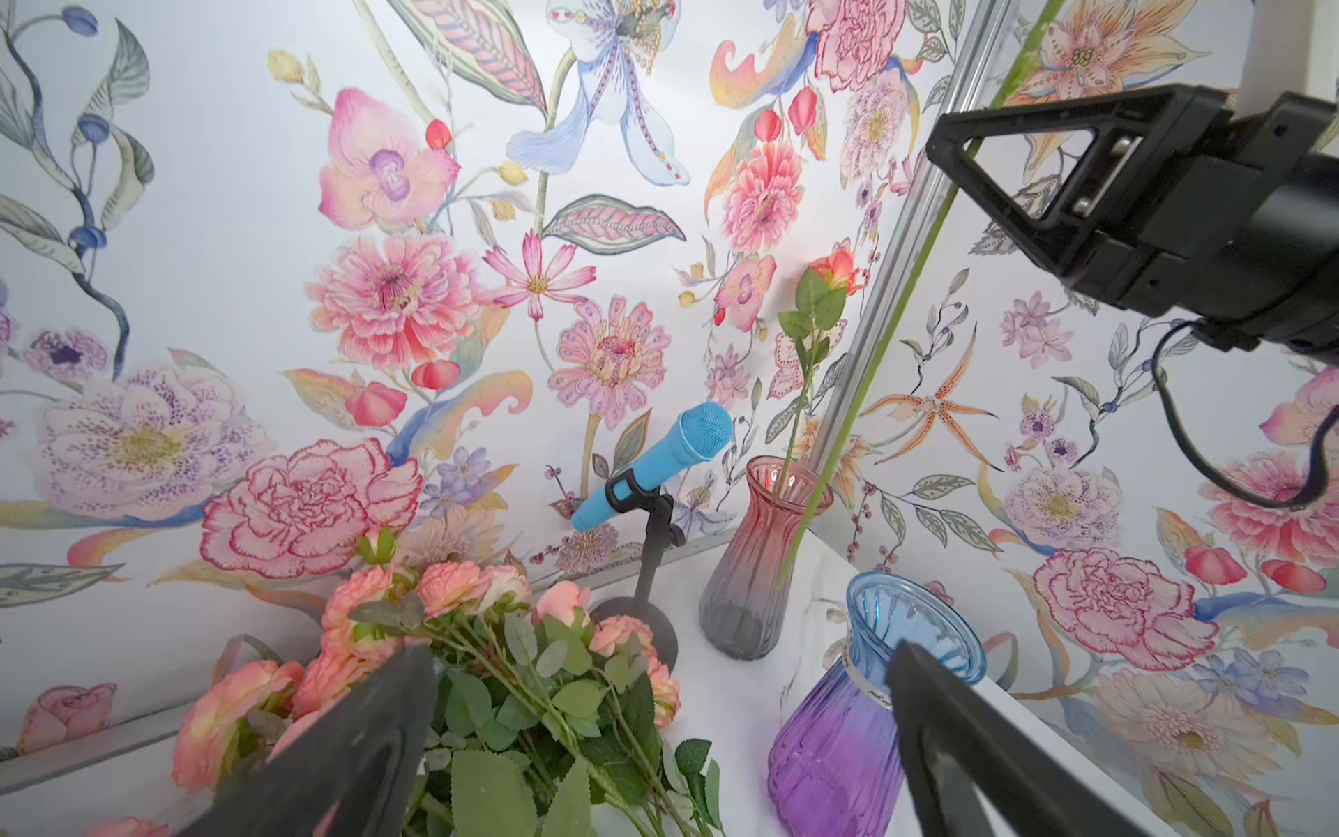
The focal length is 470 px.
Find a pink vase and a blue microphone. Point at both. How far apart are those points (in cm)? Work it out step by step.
Pink vase: pixel (741, 608), depth: about 53.9 cm
Blue microphone: pixel (699, 434), depth: about 41.5 cm
Difference in the image plane: about 20.2 cm
Depth difference = 53.9 - 41.5 = 12.4 cm
Straight-line distance = sqrt(difference in the image plane^2 + depth difference^2) = sqrt(20.2^2 + 12.4^2) = 23.7 cm
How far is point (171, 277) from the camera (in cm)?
30.0
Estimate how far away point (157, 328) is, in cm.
30.6
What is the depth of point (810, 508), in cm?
49.2
